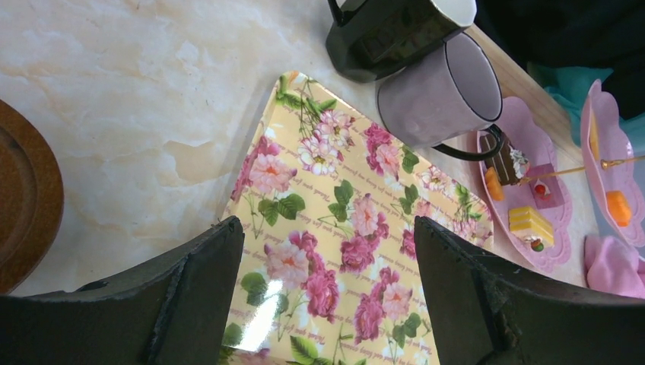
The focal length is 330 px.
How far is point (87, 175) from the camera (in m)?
0.175
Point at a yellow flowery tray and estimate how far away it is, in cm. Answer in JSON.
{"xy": [335, 185], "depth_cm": 27.3}
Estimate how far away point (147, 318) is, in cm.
7.1
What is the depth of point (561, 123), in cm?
55.9
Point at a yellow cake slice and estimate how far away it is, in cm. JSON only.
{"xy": [529, 226], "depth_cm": 40.8}
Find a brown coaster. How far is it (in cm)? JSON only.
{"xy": [30, 172], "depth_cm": 14.4}
